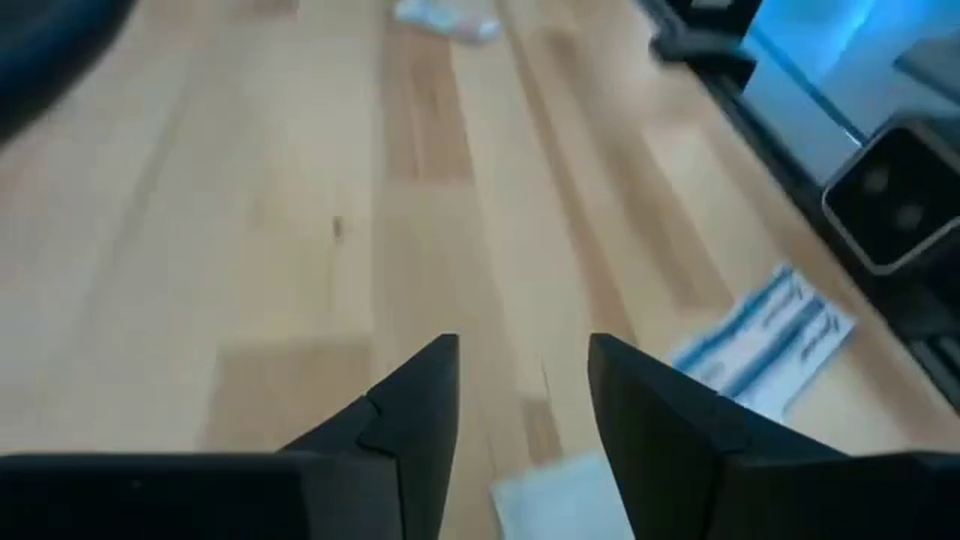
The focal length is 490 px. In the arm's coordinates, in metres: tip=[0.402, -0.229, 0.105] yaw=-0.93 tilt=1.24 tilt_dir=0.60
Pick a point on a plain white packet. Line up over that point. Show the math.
Plain white packet: pixel (554, 492)
Where the gripper would land: (500, 465)
Gap right in the picture ≈ 0.015 m
Gap up in the picture ≈ -0.006 m
Picture right, in the arm's axes = (cos(yaw), sin(yaw)) = (cos(-0.93), sin(-0.93)) = (0.598, -0.802)
Picture up, in the arm's axes = (-sin(yaw), cos(yaw)) = (0.802, 0.598)
Move = gap right · picture right + gap up · picture up = 0.015 · (0.598, -0.802) + (-0.006) · (0.802, 0.598) = (0.004, -0.016) m
New position = tip + move = (0.402, -0.229) + (0.004, -0.016) = (0.406, -0.245) m
Distance to move = √(0.004² + (-0.016)²) = 0.016 m
Lined up before moving (within 0.02 m)? 0.016 < 0.02, so yes
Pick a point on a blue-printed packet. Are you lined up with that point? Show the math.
Blue-printed packet: pixel (764, 338)
Where the gripper would land: (500, 465)
Gap right in the picture ≈ 0.095 m
Gap up in the picture ≈ 0.049 m
Picture right, in the arm's axes = (cos(yaw), sin(yaw)) = (cos(-0.93), sin(-0.93)) = (0.598, -0.802)
Picture up, in the arm's axes = (-sin(yaw), cos(yaw)) = (0.802, 0.598)
Move = gap right · picture right + gap up · picture up = 0.095 · (0.598, -0.802) + 0.049 · (0.802, 0.598) = (0.096, -0.047) m
New position = tip + move = (0.402, -0.229) + (0.096, -0.047) = (0.498, -0.276) m
Distance to move = √(0.096² + (-0.047)²) = 0.107 m
Lined up (within 0.02 m)? 0.107 ≥ 0.02, so no
